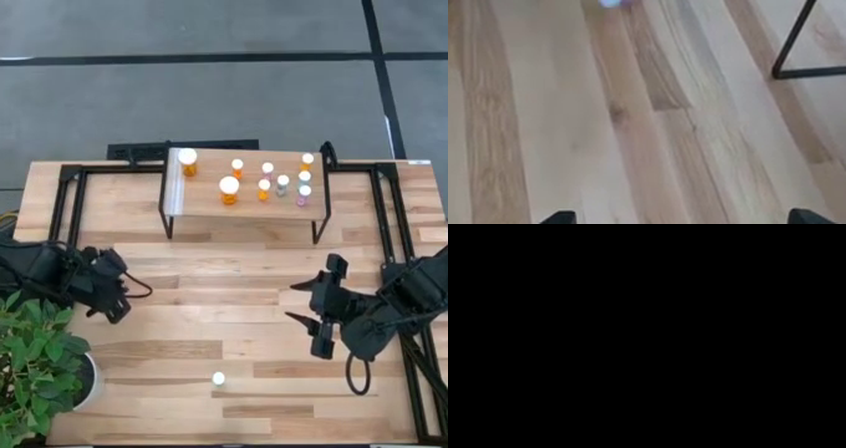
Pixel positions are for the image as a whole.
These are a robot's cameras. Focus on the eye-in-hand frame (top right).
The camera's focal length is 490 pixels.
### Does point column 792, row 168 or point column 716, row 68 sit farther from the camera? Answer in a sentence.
Point column 716, row 68 sits farther back.

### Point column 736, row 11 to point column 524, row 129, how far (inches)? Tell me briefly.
12 in

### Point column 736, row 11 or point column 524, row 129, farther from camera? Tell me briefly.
Point column 736, row 11, by depth.

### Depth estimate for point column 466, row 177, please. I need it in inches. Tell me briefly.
Estimated at 16 in.

